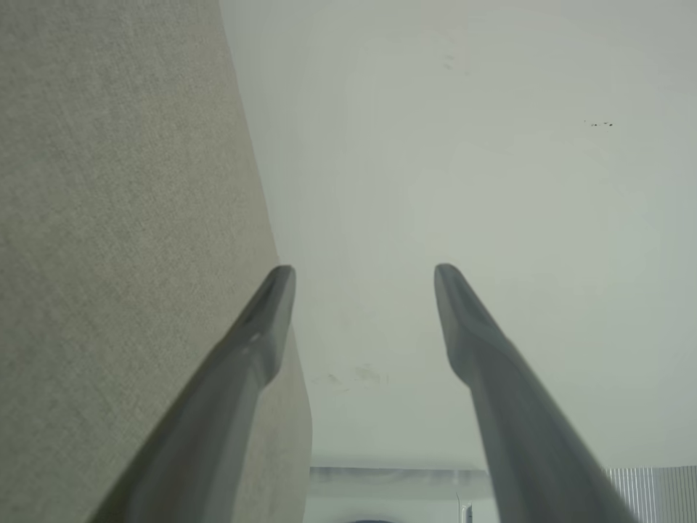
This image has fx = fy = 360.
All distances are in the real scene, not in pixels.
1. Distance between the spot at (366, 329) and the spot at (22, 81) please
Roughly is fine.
74 centimeters
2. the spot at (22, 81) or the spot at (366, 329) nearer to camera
the spot at (22, 81)
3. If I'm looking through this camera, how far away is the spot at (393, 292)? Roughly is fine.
76 centimeters
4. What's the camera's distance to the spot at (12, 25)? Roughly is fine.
13 centimeters
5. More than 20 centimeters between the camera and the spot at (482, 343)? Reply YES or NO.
NO
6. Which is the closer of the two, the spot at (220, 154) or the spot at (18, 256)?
the spot at (18, 256)
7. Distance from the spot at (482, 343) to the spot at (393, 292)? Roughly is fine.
68 centimeters
